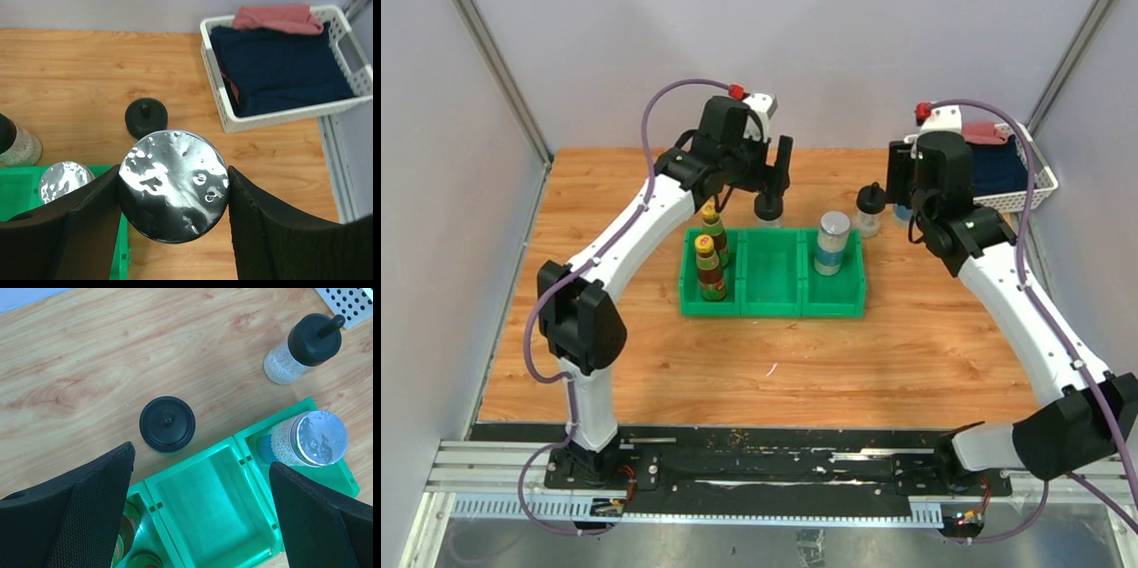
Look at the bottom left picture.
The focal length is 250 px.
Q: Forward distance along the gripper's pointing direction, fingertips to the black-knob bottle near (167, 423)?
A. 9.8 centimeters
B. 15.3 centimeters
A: A
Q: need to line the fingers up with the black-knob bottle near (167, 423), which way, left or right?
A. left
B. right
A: A
